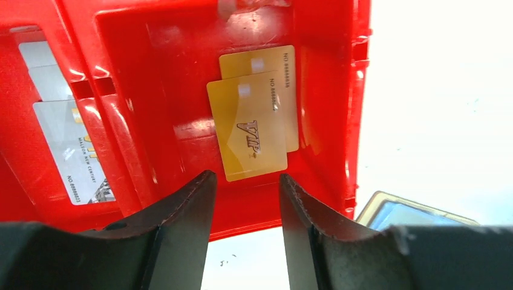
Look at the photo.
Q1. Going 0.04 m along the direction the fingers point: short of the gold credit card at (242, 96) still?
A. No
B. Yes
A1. B.

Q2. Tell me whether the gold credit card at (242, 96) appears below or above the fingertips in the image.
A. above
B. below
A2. A.

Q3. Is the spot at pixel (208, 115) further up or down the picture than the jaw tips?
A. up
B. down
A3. A.

